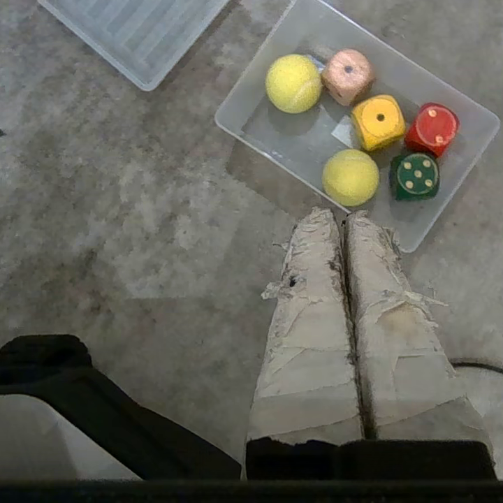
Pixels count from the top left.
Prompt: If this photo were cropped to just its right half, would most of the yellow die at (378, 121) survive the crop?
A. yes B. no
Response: A

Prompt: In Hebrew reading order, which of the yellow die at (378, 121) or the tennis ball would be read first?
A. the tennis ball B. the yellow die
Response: B

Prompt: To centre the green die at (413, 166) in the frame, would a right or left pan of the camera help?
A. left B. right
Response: B

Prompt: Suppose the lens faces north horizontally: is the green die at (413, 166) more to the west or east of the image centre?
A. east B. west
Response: A

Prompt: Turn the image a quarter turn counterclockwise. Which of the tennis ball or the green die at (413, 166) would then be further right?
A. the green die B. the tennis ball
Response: A

